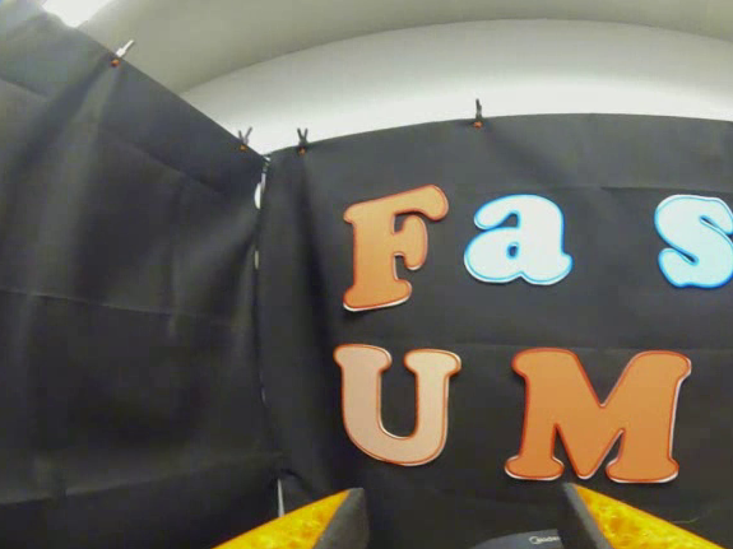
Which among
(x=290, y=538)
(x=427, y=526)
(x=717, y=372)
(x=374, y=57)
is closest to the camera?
(x=290, y=538)

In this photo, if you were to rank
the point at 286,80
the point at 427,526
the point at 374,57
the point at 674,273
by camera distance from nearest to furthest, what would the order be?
1. the point at 674,273
2. the point at 427,526
3. the point at 374,57
4. the point at 286,80

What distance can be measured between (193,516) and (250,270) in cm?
74.1

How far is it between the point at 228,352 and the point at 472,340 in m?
0.60

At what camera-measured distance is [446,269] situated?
0.91 meters

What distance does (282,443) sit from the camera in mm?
1005

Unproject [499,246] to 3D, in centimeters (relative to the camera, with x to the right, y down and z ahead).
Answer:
(29.0, -7.4, 86.5)

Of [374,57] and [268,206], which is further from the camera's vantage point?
[374,57]

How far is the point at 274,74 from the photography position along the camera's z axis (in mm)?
1595

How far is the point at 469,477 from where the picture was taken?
750 millimetres

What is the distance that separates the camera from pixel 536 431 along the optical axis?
27.63 inches

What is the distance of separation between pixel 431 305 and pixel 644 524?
81.6 cm

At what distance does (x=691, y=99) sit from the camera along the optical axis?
31.93 inches

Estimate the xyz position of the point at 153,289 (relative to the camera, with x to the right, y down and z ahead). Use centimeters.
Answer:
(-47.3, 2.3, 81.6)

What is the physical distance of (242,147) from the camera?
1.16 m

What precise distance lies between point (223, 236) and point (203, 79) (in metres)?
1.61

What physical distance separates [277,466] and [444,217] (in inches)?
34.54

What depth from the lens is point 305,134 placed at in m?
1.26

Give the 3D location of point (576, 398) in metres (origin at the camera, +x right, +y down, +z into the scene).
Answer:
(0.405, 0.272, 0.682)

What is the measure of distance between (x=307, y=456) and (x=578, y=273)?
2.782ft

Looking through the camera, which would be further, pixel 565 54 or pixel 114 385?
pixel 565 54

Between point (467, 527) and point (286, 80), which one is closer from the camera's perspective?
point (467, 527)

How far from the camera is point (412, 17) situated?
1.48 m
